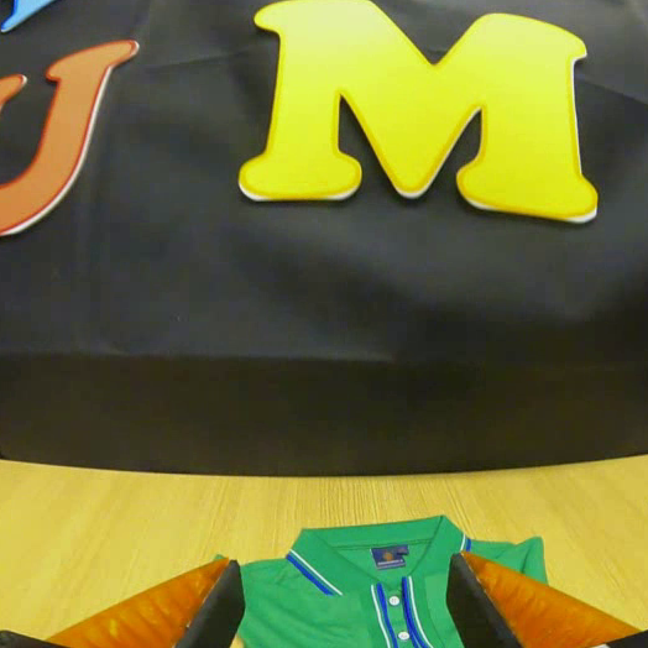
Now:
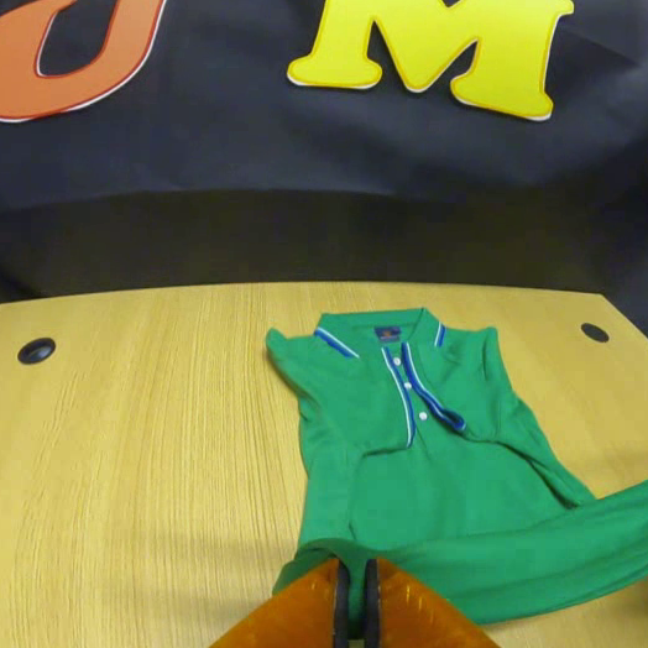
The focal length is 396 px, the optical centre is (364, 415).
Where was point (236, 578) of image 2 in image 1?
out of view
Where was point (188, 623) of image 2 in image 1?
out of view
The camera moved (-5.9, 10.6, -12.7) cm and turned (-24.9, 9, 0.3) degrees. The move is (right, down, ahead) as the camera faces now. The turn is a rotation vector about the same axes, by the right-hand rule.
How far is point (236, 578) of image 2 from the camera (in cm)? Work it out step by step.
Same point in image 1: out of view, so can't triangulate
Depth ≈ 24.4 cm
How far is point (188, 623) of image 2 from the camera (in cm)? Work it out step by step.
Same point in image 1: out of view, so can't triangulate
Depth ≈ 21.6 cm
